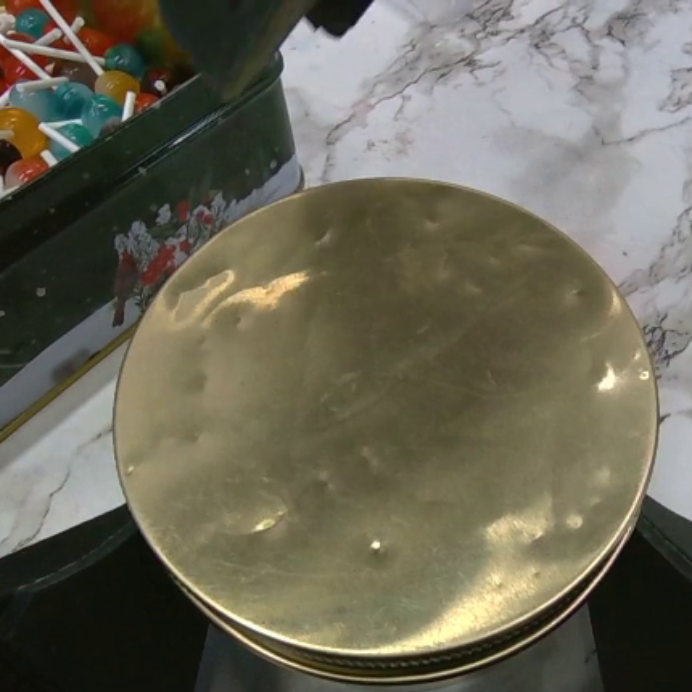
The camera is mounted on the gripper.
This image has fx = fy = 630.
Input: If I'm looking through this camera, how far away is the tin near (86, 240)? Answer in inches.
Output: 5.9 in
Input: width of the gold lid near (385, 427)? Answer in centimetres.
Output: 7.9 cm
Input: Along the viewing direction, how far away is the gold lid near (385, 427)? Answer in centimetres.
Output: 9.2 cm
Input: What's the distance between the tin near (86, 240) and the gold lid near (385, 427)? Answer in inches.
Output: 4.1 in
